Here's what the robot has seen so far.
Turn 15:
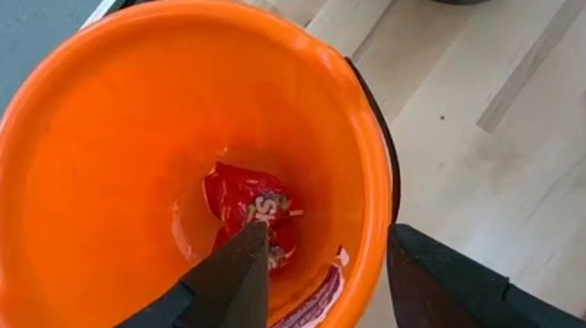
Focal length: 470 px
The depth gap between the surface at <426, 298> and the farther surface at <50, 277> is 120 millimetres.
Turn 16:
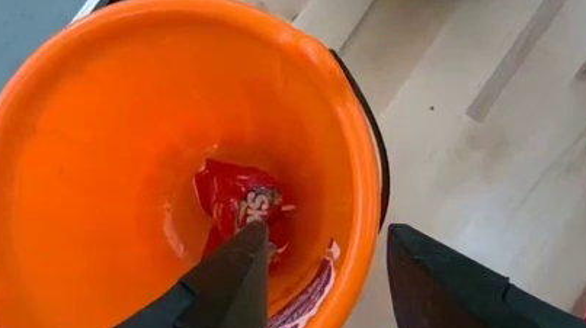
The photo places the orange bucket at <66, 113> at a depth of 219 millimetres.
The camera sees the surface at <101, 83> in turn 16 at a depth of 222 millimetres.
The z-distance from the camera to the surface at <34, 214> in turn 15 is 206 millimetres.
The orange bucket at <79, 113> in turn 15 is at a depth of 221 millimetres.
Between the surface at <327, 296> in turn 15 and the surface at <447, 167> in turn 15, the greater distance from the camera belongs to the surface at <447, 167> in turn 15.
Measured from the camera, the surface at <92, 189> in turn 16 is 247 millimetres away.
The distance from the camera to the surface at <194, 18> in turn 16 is 197 millimetres.
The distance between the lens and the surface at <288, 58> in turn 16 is 190 millimetres.
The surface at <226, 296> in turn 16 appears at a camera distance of 69 millimetres.
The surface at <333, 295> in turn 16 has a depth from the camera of 175 millimetres.
